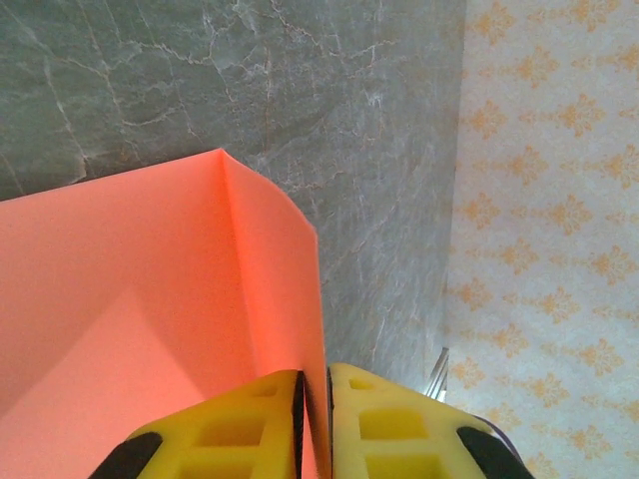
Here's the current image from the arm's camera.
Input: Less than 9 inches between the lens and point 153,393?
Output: Yes
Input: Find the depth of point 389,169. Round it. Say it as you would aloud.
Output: Twelve inches
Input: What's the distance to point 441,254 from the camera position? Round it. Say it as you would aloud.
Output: Twenty-one inches
